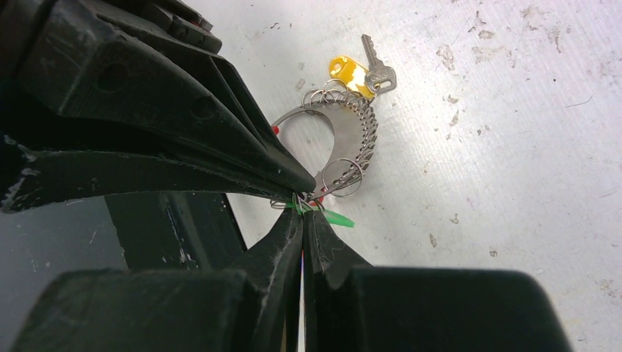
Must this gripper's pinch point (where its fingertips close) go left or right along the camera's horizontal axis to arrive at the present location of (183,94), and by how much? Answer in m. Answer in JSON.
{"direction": "left", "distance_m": 0.034}

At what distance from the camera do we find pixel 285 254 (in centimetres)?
8.8

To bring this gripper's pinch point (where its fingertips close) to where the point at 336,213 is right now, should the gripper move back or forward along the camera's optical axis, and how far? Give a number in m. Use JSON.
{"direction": "forward", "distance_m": 0.119}

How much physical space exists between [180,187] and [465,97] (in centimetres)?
22.5

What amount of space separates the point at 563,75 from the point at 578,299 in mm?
164

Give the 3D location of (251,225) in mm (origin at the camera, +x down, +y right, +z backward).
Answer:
(47, -54, -298)

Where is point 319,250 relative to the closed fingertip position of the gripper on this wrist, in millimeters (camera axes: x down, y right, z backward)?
(3, 6, 58)

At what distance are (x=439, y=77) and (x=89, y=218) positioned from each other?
383 mm

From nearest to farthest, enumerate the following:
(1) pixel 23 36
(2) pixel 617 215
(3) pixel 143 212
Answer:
1. (1) pixel 23 36
2. (2) pixel 617 215
3. (3) pixel 143 212

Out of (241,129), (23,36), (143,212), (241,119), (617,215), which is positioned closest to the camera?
(23,36)

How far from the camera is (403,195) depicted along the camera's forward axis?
0.262 metres

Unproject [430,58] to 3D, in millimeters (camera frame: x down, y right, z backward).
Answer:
(-95, 99, -257)

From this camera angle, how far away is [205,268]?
31.1 centimetres

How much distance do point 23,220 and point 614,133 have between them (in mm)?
585

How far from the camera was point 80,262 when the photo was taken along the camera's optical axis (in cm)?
35.4

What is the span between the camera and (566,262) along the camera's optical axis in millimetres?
230

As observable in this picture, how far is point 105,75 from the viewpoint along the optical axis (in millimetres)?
73

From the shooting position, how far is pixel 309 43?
0.932 feet

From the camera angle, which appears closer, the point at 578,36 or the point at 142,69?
the point at 142,69

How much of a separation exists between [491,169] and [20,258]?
515 millimetres

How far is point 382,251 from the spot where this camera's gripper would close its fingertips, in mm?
141

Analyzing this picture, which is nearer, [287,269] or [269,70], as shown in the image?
[287,269]

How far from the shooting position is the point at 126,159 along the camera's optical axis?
0.097m

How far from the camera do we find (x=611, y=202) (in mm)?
224

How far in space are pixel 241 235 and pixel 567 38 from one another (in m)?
0.307

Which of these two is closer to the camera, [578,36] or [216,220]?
[578,36]

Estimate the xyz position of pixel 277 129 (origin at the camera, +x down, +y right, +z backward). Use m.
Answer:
(-0.042, -0.028, -0.290)
